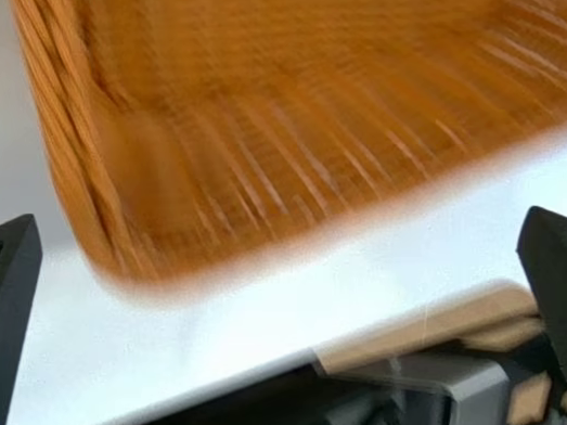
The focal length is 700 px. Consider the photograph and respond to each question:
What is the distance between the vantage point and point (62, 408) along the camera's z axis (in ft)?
1.111

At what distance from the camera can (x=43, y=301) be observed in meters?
0.316

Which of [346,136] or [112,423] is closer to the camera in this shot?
[346,136]

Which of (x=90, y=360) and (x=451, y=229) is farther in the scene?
(x=451, y=229)

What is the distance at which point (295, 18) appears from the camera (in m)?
0.336

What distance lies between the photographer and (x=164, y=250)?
23.6 cm

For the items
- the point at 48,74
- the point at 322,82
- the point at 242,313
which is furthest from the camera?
the point at 242,313

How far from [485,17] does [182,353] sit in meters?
0.241

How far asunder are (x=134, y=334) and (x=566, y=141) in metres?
0.321

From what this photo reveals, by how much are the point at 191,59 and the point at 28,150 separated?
0.267 feet

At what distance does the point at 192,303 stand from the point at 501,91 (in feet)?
0.599

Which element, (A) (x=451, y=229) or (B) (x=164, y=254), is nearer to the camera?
(B) (x=164, y=254)

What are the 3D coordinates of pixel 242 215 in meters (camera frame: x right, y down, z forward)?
(-0.016, 0.001, 0.257)

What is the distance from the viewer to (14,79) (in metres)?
0.278

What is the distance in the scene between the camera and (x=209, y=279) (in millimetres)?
235

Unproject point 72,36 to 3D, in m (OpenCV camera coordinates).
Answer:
(-0.062, -0.051, 0.206)

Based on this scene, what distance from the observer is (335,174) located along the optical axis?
0.922 ft

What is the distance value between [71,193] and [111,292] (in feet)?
0.420

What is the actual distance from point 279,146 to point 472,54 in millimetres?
131

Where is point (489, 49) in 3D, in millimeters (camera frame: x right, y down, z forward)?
(104, -82, 370)

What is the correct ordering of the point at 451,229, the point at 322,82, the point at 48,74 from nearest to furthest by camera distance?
the point at 48,74 → the point at 322,82 → the point at 451,229

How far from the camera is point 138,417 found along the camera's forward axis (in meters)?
0.370

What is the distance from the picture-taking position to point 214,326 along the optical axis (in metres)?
0.375
